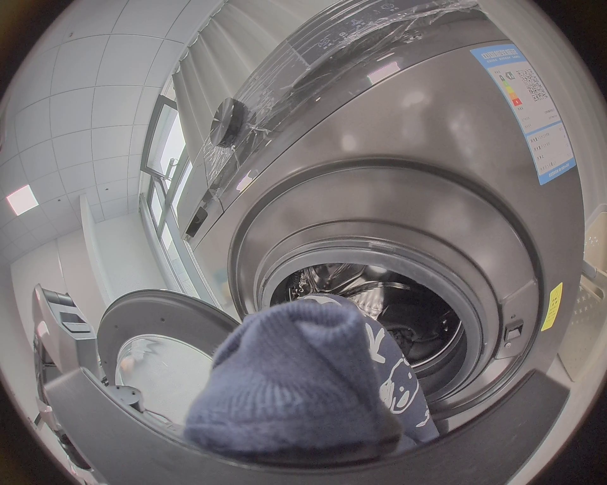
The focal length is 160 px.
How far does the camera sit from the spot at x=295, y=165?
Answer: The spot at x=295, y=165 sits 14.3 centimetres from the camera.
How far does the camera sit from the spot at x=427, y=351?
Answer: The spot at x=427, y=351 sits 25.2 centimetres from the camera.
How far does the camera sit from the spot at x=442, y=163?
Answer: The spot at x=442, y=163 sits 8.6 centimetres from the camera.
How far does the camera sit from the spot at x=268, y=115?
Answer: The spot at x=268, y=115 sits 13.1 centimetres from the camera.
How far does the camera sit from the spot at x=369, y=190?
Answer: The spot at x=369, y=190 sits 12.4 centimetres from the camera.
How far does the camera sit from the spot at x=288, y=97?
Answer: The spot at x=288, y=97 sits 11.6 centimetres from the camera.
